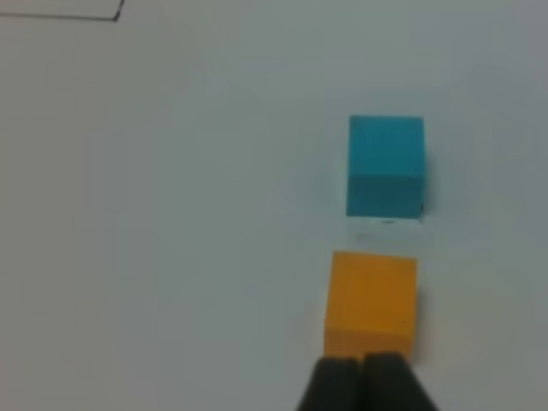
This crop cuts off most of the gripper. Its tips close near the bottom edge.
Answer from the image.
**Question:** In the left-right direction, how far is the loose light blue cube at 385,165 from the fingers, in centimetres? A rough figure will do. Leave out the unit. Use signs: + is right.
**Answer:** 4

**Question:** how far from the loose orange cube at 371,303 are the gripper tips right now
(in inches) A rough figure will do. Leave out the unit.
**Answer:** 10

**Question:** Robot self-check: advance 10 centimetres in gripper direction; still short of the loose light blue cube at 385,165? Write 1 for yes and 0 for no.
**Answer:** 1

